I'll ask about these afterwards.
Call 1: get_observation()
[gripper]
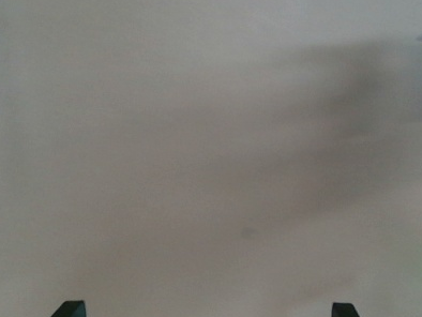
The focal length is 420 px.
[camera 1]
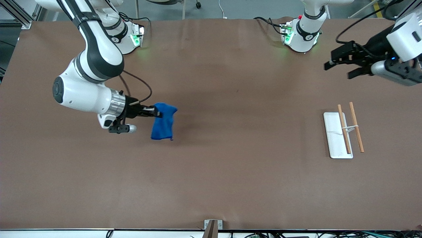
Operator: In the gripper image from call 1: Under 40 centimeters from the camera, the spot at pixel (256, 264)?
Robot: Nope
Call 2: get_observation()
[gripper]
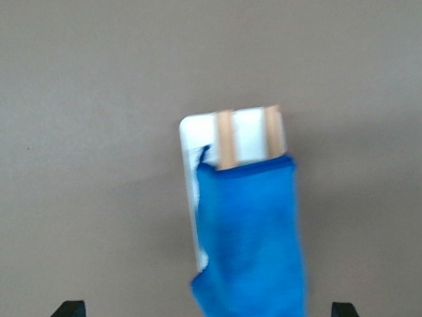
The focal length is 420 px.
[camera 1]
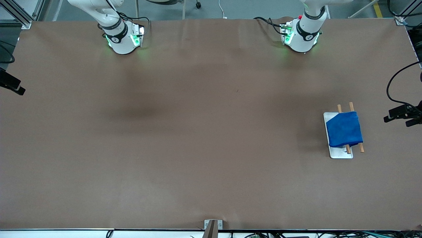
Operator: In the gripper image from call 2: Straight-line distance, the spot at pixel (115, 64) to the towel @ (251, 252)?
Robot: 24.5 centimeters
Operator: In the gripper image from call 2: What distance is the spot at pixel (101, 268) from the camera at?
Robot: 44.6 centimeters
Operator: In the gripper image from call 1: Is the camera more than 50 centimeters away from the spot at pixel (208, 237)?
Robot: Yep
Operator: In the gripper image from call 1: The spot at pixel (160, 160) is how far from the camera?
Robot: 65.4 centimeters
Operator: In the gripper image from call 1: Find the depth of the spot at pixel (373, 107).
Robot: 79.0 centimeters
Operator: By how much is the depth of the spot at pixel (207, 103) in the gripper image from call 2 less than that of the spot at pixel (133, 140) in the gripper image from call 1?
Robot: 19.1 centimeters
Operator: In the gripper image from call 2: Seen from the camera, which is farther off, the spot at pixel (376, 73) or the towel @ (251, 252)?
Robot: The spot at pixel (376, 73)
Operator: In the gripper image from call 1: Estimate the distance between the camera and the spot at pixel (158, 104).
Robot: 63.9 centimeters
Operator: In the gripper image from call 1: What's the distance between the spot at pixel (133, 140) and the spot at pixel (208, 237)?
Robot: 20.8 centimeters
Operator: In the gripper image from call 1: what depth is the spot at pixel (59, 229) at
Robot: 61.5 centimeters
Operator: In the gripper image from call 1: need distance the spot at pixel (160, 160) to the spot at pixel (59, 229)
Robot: 17.9 centimeters
